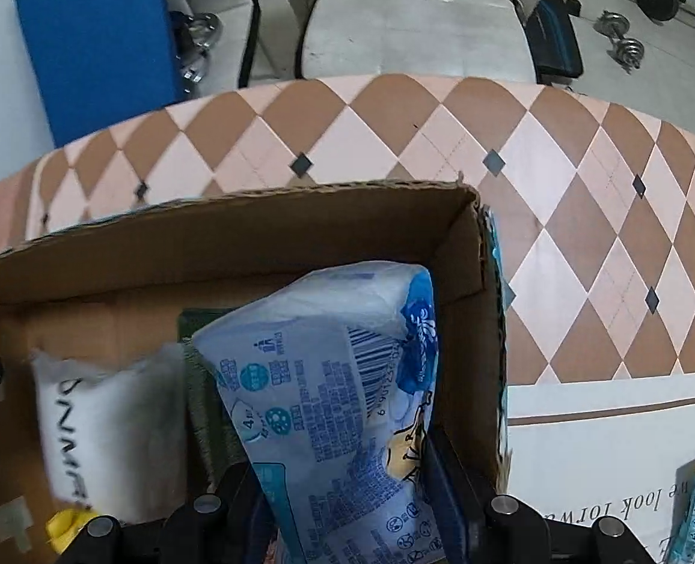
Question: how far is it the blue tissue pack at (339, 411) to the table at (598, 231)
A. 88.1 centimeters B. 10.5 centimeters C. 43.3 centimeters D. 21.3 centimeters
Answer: D.

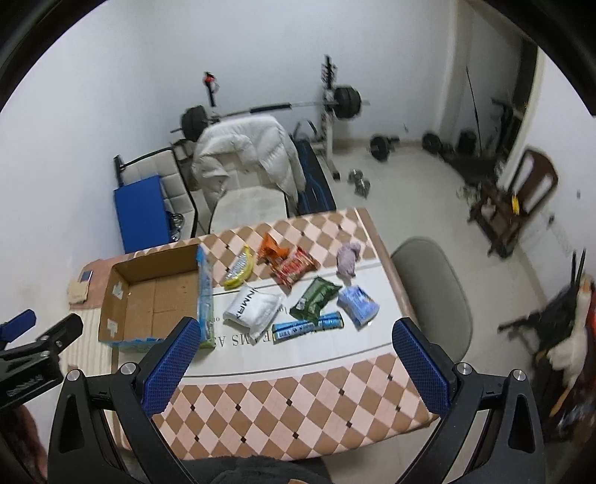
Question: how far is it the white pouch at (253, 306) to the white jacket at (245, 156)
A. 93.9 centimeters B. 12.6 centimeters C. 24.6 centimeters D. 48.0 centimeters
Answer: A.

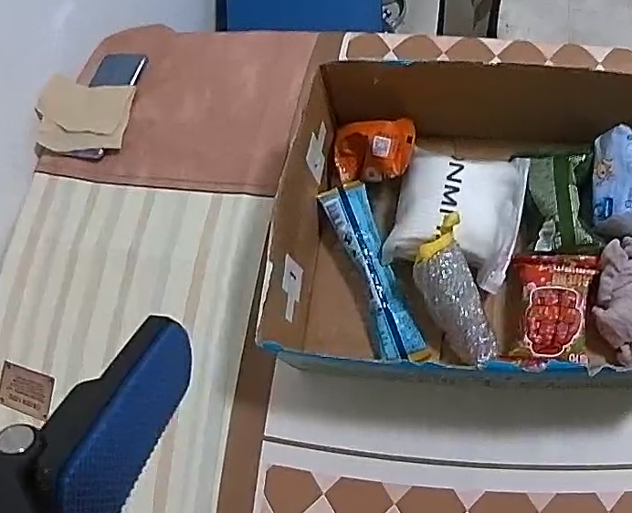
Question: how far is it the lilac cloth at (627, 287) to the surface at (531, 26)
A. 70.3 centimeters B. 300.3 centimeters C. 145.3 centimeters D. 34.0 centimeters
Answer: A.

